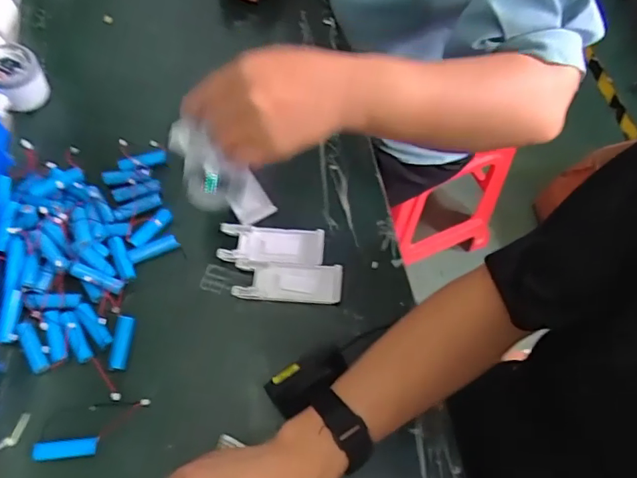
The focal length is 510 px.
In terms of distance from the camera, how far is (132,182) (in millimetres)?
547

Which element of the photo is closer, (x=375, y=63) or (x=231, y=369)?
(x=375, y=63)

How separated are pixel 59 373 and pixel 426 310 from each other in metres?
0.34

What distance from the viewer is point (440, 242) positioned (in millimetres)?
1256

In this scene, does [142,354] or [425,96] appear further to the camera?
[142,354]

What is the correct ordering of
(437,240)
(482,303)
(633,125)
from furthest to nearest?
1. (633,125)
2. (437,240)
3. (482,303)

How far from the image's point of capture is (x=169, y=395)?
1.544 ft

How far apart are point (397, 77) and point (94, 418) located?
1.303ft

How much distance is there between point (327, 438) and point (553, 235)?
227 mm

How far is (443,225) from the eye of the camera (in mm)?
1436

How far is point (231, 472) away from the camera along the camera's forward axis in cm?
36.3

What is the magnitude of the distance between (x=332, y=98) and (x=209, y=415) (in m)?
0.30

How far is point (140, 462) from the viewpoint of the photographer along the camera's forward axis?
1.478 feet

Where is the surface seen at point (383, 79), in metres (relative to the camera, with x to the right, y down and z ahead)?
(0.050, -0.123, 0.392)

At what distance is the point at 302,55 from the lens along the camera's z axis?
0.38 meters

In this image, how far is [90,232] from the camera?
505 mm

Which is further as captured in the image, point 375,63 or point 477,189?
point 477,189

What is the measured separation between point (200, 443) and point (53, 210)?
0.865 feet

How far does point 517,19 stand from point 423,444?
1.252ft

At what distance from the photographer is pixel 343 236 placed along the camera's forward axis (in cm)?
54.7

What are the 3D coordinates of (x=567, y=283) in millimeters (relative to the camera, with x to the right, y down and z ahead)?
(183, 33, 374)

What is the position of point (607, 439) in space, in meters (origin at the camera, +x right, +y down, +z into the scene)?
(0.198, 0.138, 0.349)

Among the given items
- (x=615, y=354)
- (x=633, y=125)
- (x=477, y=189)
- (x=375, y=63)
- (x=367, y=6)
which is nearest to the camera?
(x=615, y=354)
